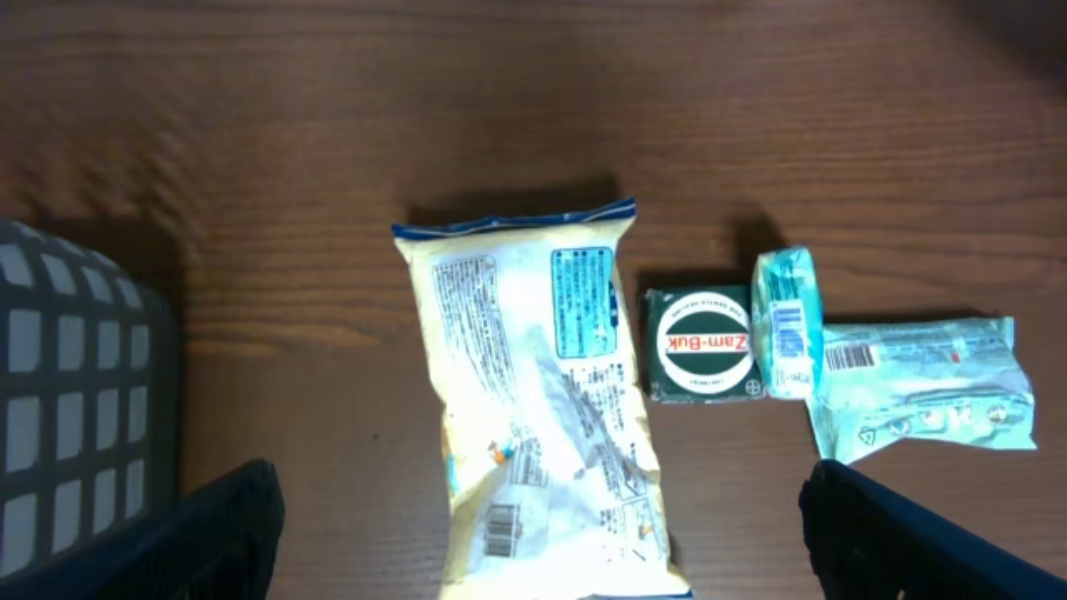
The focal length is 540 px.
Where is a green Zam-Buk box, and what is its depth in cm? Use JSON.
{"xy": [702, 364], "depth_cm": 29.6}
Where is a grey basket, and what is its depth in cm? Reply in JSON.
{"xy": [90, 357], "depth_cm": 23.4}
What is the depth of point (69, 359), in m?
0.22
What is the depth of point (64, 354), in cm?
21.9
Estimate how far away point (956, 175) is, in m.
0.33
